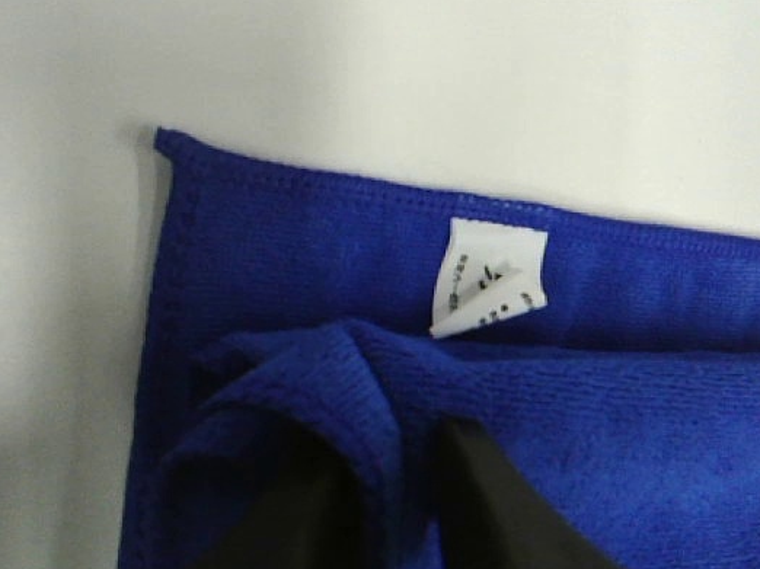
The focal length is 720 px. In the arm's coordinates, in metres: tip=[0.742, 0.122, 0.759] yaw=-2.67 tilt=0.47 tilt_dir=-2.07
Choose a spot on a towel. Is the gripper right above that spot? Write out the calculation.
Towel: at (686, 406)
Spot straight below the gripper: (391, 474)
Error right in the image ≈ 0.064 m
Error up in the image ≈ 0.007 m
Image right, in the arm's axes = (cos(yaw), sin(yaw)) = (cos(-2.67), sin(-2.67)) = (-0.891, -0.454)
Image up, in the arm's axes = (-sin(yaw), cos(yaw)) = (0.454, -0.891)
Move = error right × image right + error up × image up = 0.064 × (-0.891, -0.454) + 0.007 × (0.454, -0.891) = (-0.054, -0.035) m
Goal = tip + move = (0.742, 0.122) + (-0.054, -0.035) = (0.688, 0.087) m
Length of the move = √((-0.054)² + (-0.035)²) = 0.064 m
Lined up (within 0.02 m)? 0.064 ≥ 0.02, so no
